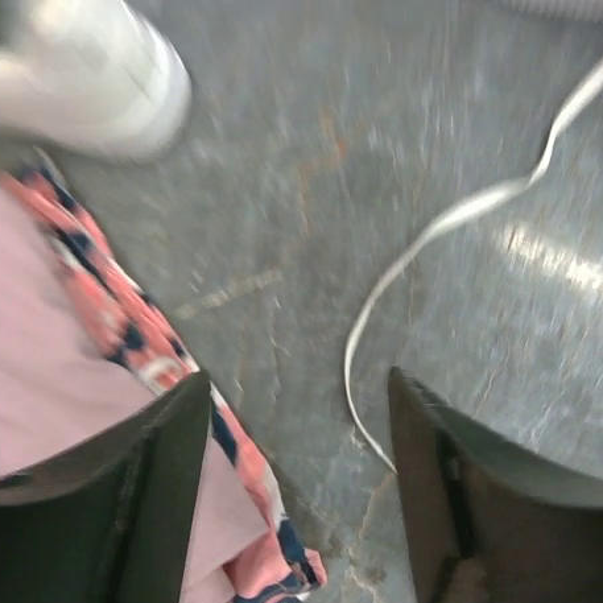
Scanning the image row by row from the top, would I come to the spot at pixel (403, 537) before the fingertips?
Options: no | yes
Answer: no
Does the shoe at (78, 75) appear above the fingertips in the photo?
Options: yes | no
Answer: yes
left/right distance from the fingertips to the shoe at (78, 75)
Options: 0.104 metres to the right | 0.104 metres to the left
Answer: 0.104 metres to the left
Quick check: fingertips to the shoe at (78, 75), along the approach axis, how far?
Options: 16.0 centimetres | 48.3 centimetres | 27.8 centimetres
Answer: 16.0 centimetres
